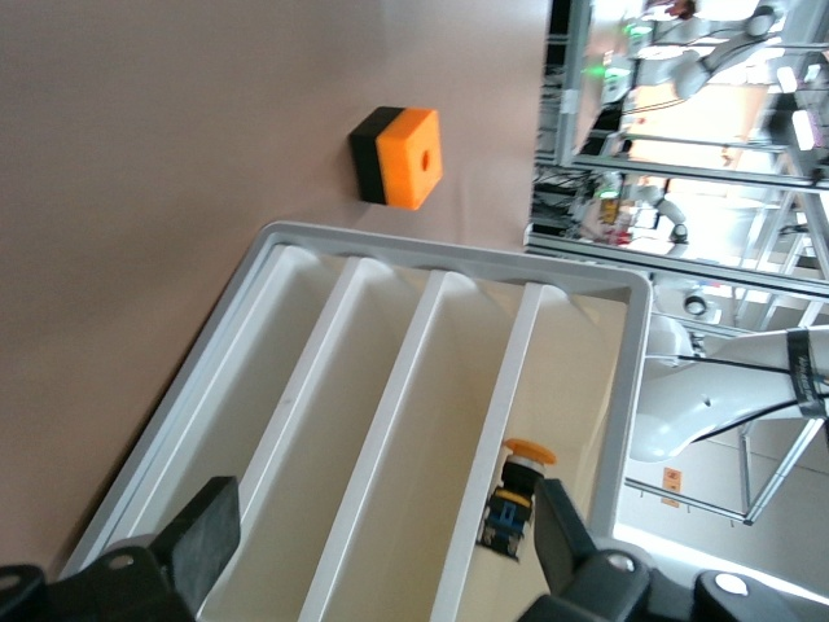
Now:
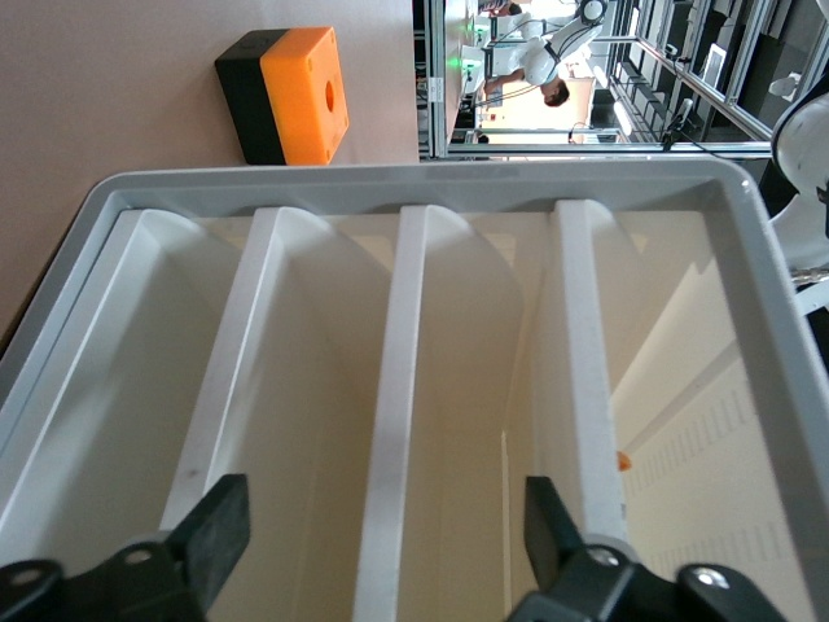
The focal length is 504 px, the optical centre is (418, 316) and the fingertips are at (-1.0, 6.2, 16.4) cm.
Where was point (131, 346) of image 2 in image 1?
[270, 325]
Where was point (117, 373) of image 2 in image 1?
[260, 341]
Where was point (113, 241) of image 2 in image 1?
[268, 263]
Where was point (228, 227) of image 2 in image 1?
[334, 261]
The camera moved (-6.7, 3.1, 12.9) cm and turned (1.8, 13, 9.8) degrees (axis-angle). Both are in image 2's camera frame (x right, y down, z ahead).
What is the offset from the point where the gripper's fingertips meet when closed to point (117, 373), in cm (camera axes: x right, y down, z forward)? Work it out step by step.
Match in image 1: (260, 341)
Lens distortion: small, but the shift is too small to rely on once the turn is undone
Depth by eye ≈ 21.9 cm
Right of the camera = (x − centre x) × depth ÷ focal length = (117 − 418) × 21.9 ÷ 504 = -13.1 cm
Down from the camera = (y − centre y) × depth ÷ focal length = (373 − 316) × 21.9 ÷ 504 = 2.5 cm
Offset = (right, down, depth) − fingertips = (-13.1, 2.5, 21.9) − (-1.0, 6.2, 16.4) = (-12.1, -3.7, 5.5) cm
Between the fingers? no
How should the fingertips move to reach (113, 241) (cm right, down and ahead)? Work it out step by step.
Match in image 1: (268, 263)
Lens distortion: small
With the camera's turn undone = (268, 263) rotated by (-1.8, -13, -9.8) degrees = (127, 314)
Parallax in y = 314 − 241 = 73 px
Pixels from centre = 314 − 316 = -2 px
Depth = (focal length × move down − pixels from centre × move ahead) ÷ parallax = (504 × 3.1 − (-2) × 12.9) ÷ 73 = (1562.4 − (-25.8)) ÷ 73 = 1588.2 ÷ 73 = 21.8 cm
Right of the camera ≈ -13.4 cm
Down from the camera ≈ -3.3 cm
Offset = (right, down, depth) − fingertips = (-13.4, -3.3, 21.8) − (-1.0, 6.2, 16.4) = (-12.4, -9.5, 5.4) cm
Between the fingers? no
